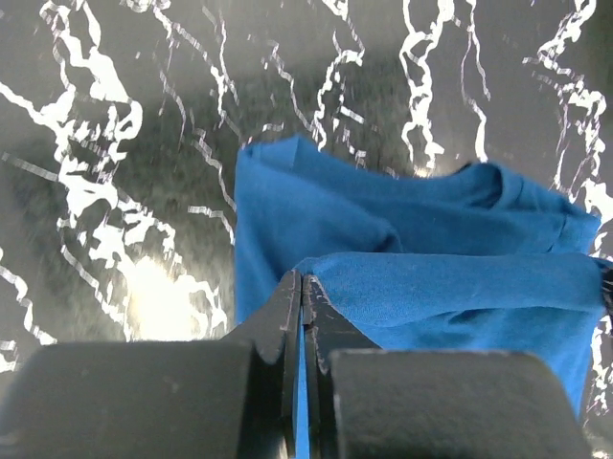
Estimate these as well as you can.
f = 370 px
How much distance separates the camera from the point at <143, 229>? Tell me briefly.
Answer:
Depth: 23.3 cm.
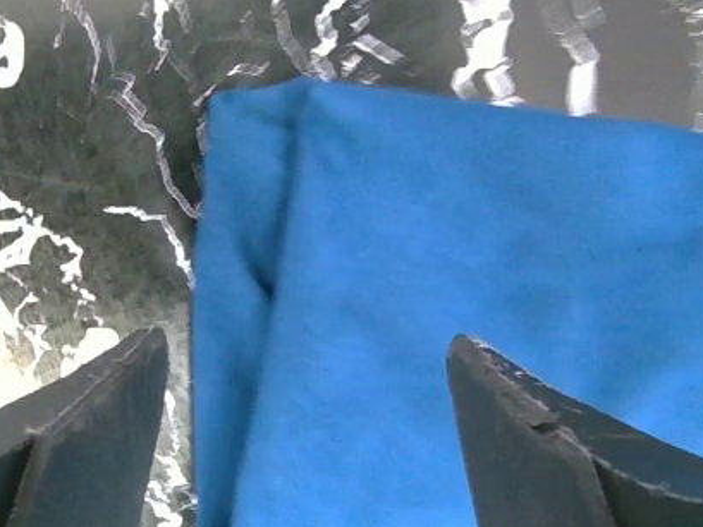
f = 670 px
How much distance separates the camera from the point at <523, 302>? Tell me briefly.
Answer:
Depth: 26.2 cm.
